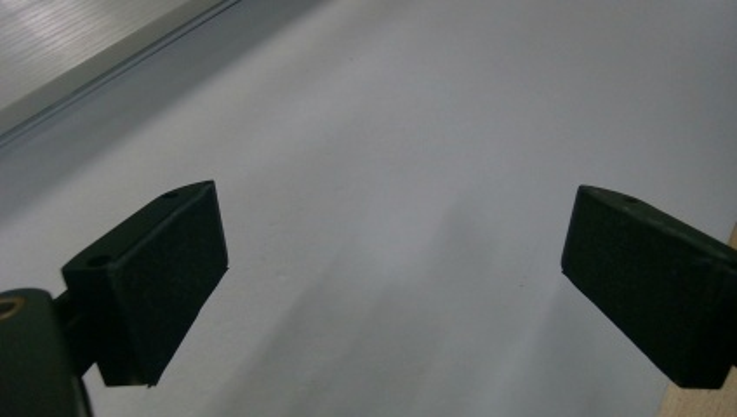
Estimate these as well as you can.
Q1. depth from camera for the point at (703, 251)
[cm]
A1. 6

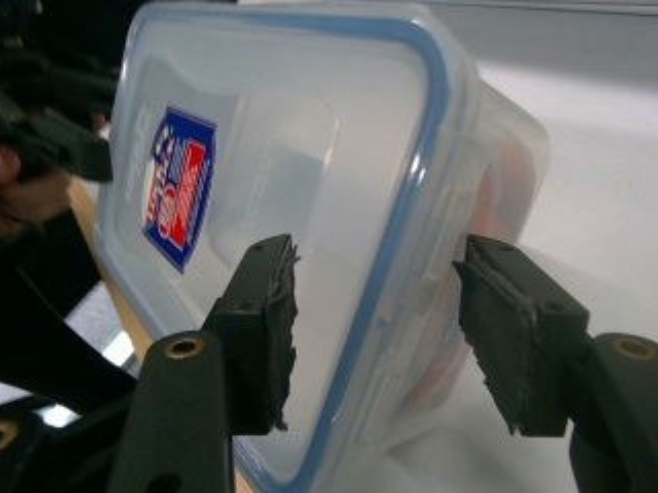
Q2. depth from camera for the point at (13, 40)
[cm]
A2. 26

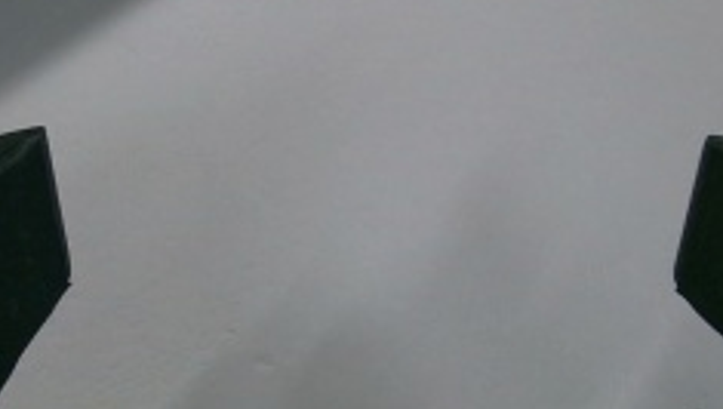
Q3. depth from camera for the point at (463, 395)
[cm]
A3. 14

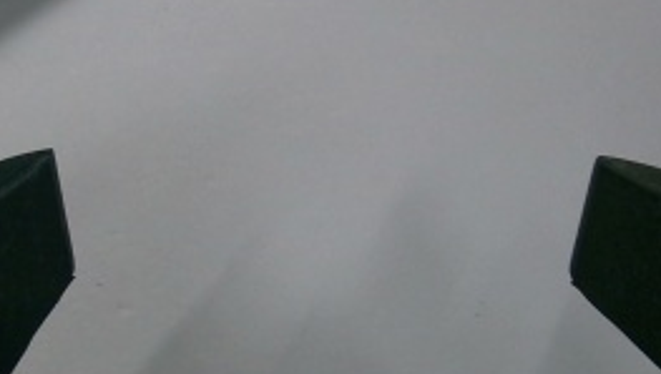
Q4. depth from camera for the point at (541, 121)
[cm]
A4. 18

